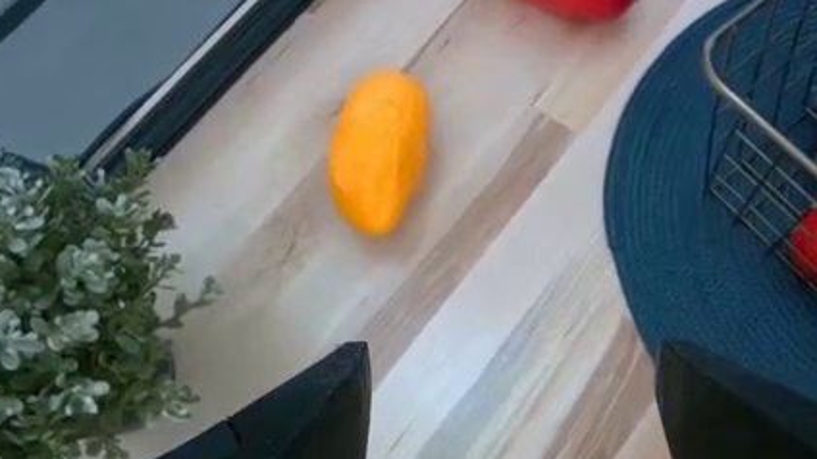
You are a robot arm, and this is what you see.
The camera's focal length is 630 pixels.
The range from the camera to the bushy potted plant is 225 mm.
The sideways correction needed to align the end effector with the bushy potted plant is 176 mm to the left.
